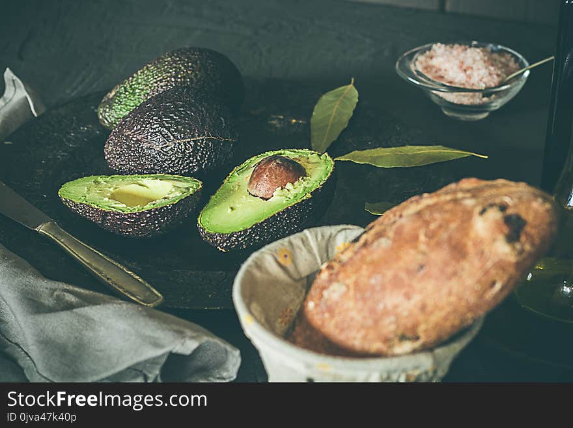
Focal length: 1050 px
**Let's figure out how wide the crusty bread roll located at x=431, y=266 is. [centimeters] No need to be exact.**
Around 6 centimeters, I'd say.

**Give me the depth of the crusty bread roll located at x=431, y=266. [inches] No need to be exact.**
Approximately 19 inches.

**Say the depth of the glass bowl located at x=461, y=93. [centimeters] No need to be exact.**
The camera is 83 centimeters from the glass bowl located at x=461, y=93.

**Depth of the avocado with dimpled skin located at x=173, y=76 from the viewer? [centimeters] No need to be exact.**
It's about 80 centimeters away.

